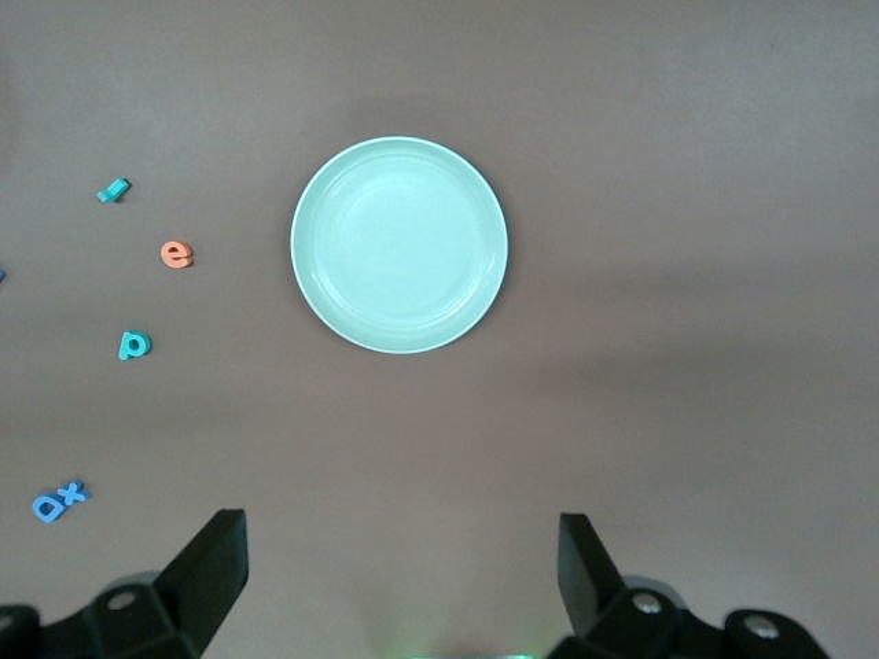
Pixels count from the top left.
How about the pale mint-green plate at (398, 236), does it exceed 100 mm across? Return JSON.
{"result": true}

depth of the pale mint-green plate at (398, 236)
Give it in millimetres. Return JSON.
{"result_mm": 505}

